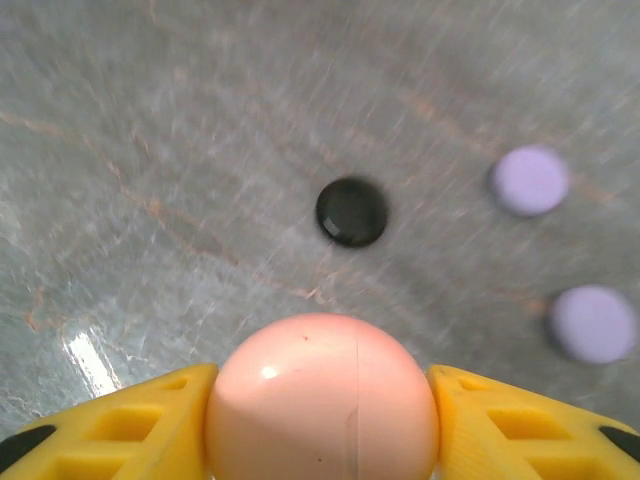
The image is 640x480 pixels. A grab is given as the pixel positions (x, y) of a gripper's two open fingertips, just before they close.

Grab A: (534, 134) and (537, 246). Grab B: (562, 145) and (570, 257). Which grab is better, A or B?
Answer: A

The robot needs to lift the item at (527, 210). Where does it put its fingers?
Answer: [[492, 148], [553, 225]]

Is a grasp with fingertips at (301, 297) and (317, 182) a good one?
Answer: No

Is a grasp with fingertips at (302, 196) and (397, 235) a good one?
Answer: Yes

